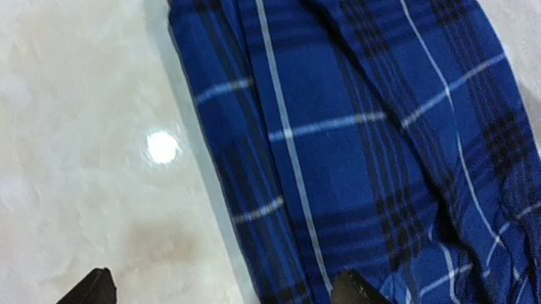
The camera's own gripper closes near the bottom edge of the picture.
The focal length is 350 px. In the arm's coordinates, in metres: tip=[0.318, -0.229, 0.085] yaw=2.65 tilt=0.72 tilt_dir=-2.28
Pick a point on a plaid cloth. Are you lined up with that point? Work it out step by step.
Plaid cloth: pixel (358, 99)
Going straight down, the gripper lands at: (194, 252)
Offset right in the image: about 0.081 m
Offset up in the image: about 0.079 m
Image right, in the arm's axes = (cos(yaw), sin(yaw)) = (cos(2.65), sin(2.65)) = (-0.882, 0.472)
Image up, in the arm's axes = (-sin(yaw), cos(yaw)) = (-0.472, -0.882)
Move = offset right * image right + offset up * image up = 0.081 * (-0.882, 0.472) + 0.079 * (-0.472, -0.882) = (-0.109, -0.031) m
Goal = tip + move = (0.318, -0.229) + (-0.109, -0.031) = (0.209, -0.260) m
Length of the move = sqrt((-0.109)^2 + (-0.031)^2) = 0.113 m
Lined up (within 0.02 m)? 0.113 >= 0.02, so no
